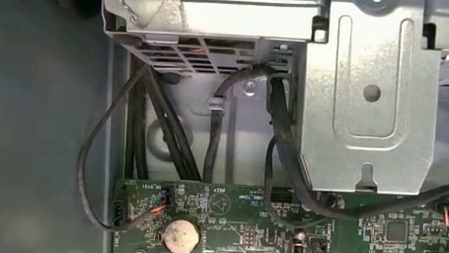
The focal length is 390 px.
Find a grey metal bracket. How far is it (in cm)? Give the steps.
Position in the image: (369, 82)
Edges: (306, 66), (438, 72)
Apparent size = √((438 − 306)² + (72 − 66)²) = 132 px
True size ≈ 4.8 cm
Distance = focal length × true size ÷ apparent size = 390 × 4.8 ÷ 132 = 14.2 cm
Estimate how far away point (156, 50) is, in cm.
17.2
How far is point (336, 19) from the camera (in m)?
0.138
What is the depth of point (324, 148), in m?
0.140
